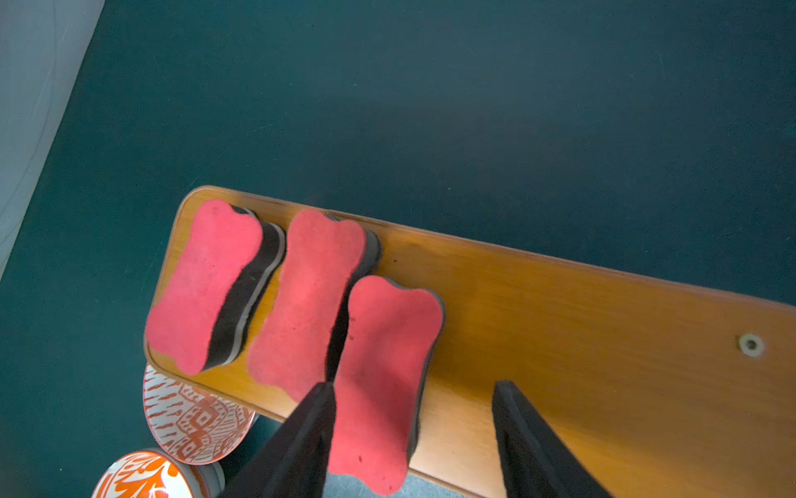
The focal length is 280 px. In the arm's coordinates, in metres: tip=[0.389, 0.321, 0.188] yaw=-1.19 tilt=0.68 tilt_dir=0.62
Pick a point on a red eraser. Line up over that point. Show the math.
Red eraser: pixel (396, 317)
Spot straight below the gripper: (419, 398)
Offset right in the picture ≈ -0.010 m
Offset up in the picture ≈ 0.027 m
Picture right, in the arm's axes = (cos(yaw), sin(yaw)) = (cos(-1.19), sin(-1.19)) = (0.372, -0.928)
Picture up, in the arm's axes = (-sin(yaw), cos(yaw)) = (0.928, 0.372)
Move = offset right × picture right + offset up × picture up = -0.010 × (0.372, -0.928) + 0.027 × (0.928, 0.372) = (0.021, 0.019) m
Target = tip + move = (0.389, 0.321) + (0.021, 0.019) = (0.410, 0.340) m
Distance to move = √(0.021² + 0.019²) = 0.028 m
Lined up to begin with (within 0.02 m)? 0.028 ≥ 0.02, so no
